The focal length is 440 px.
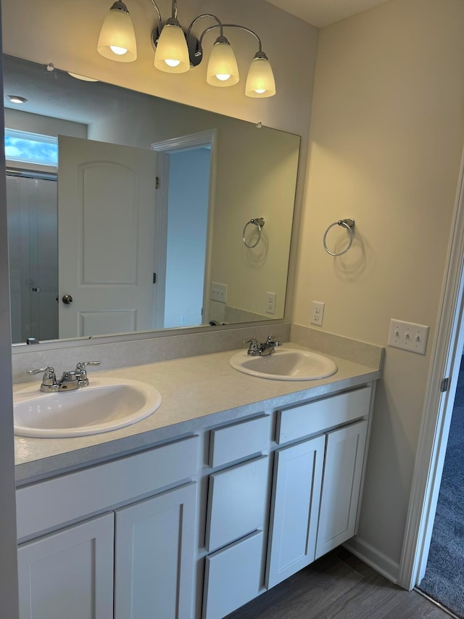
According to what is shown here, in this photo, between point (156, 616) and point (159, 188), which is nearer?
point (156, 616)

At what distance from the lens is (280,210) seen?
2203mm

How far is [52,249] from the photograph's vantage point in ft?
5.09

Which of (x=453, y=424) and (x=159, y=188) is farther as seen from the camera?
(x=453, y=424)

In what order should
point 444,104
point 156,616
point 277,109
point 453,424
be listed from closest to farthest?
point 156,616 < point 444,104 < point 277,109 < point 453,424

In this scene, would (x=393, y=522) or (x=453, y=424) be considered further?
(x=453, y=424)

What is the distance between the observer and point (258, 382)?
1.69 metres

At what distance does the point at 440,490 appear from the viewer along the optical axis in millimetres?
2662

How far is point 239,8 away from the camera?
1822 mm

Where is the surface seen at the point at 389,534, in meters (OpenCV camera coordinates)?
(0.70, 1.00, 1.97)

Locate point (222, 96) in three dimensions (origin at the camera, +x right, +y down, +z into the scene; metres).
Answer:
(-0.04, -0.89, 1.86)

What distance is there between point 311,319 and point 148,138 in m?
1.14

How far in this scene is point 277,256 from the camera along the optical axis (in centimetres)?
224

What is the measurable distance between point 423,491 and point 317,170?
59.9 inches

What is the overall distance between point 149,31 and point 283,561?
206 cm

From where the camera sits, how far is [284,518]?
66.7 inches

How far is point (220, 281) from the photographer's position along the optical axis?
207cm

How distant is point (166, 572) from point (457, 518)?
1.77 meters

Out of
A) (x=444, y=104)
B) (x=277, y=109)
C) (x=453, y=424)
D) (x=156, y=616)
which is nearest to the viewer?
(x=156, y=616)

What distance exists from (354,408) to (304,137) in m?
1.31

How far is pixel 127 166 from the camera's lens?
1.68 meters

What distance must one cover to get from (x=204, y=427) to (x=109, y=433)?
30 cm

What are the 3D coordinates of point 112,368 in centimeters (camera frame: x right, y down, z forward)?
(-46, 23, 172)
